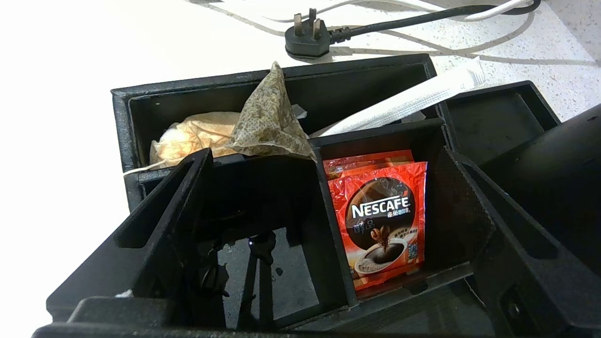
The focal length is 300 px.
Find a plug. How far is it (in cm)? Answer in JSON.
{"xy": [307, 34], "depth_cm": 26.4}
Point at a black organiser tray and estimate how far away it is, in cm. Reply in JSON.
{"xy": [499, 115], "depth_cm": 28.7}
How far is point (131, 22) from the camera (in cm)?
25.0
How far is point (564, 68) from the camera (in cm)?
34.4
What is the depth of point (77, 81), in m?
0.22
